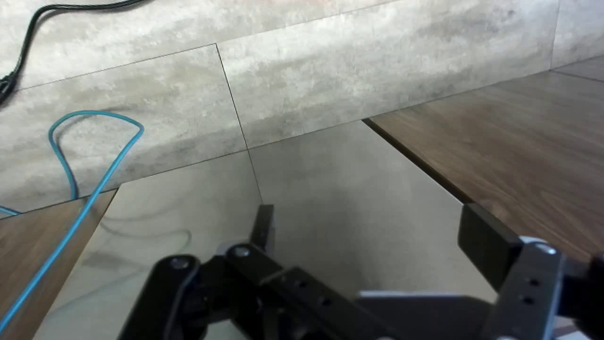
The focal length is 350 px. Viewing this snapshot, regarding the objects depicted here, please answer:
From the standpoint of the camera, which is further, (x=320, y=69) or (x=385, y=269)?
(x=320, y=69)

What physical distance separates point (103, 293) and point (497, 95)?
0.910 metres

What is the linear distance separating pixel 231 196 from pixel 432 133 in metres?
0.429

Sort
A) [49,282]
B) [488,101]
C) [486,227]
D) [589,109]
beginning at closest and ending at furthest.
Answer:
[486,227] < [49,282] < [589,109] < [488,101]

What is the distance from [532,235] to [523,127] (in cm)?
34.3

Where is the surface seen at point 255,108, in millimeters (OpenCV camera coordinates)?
(-120, -159, 868)

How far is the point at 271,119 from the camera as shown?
88.9 centimetres

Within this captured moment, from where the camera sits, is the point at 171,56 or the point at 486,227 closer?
the point at 486,227

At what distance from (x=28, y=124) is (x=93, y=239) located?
378 millimetres

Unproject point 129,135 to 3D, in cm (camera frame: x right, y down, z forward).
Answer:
(-41.5, -8.7, 82.3)

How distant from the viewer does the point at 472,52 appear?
3.127 feet

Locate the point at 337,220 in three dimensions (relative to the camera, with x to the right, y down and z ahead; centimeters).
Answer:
(4.9, 7.1, 50.9)

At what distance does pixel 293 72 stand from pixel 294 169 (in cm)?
28.9

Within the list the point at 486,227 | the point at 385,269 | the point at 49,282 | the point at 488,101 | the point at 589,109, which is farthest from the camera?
the point at 488,101

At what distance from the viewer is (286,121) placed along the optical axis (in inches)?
35.61

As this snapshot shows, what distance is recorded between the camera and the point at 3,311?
0.465 m

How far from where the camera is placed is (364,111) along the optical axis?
95.0cm

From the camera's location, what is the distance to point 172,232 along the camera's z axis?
0.563m

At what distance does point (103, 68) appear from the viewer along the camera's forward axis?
75.0 centimetres

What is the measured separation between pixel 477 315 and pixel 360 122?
2.642 feet

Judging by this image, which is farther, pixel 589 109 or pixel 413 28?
pixel 413 28

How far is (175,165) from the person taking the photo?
88.3 centimetres

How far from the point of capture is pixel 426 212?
486 mm
